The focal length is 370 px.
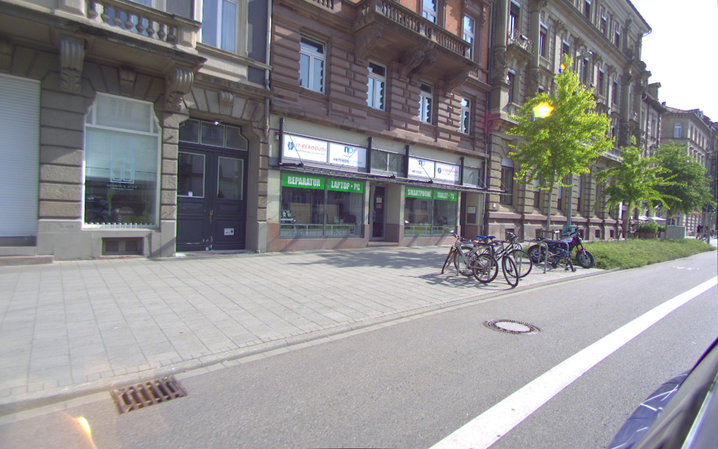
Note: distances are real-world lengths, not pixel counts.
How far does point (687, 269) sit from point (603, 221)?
19.0m

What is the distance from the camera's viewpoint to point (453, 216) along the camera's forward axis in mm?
17822

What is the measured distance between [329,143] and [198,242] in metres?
5.23

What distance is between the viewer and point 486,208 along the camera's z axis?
744 inches

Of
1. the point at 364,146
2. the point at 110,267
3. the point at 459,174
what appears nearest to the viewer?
the point at 110,267

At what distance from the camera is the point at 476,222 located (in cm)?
1890

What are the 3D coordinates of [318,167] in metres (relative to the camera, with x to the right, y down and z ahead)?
(-1.20, -1.71, 12.53)

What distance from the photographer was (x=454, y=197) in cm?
1744

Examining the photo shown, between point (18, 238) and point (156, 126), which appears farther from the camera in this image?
point (156, 126)

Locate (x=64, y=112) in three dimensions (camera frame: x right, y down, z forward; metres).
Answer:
(-6.47, -2.33, 8.31)

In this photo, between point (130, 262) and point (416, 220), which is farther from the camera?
point (416, 220)

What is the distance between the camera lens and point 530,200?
21676 mm

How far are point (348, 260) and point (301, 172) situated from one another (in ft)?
11.2

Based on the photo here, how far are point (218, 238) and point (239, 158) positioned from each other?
2483 millimetres

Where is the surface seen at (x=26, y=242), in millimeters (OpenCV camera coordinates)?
(-7194, 475, 8146)

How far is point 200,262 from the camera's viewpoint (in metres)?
9.27

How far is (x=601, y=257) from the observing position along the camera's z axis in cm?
1289

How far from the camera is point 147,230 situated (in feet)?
31.0

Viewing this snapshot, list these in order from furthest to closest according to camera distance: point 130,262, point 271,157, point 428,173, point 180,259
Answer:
point 428,173
point 271,157
point 180,259
point 130,262

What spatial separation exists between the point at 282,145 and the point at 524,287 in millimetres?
7802

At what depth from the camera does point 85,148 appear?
343 inches

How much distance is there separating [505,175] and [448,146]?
6106 millimetres

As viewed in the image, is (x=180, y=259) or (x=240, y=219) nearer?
(x=180, y=259)
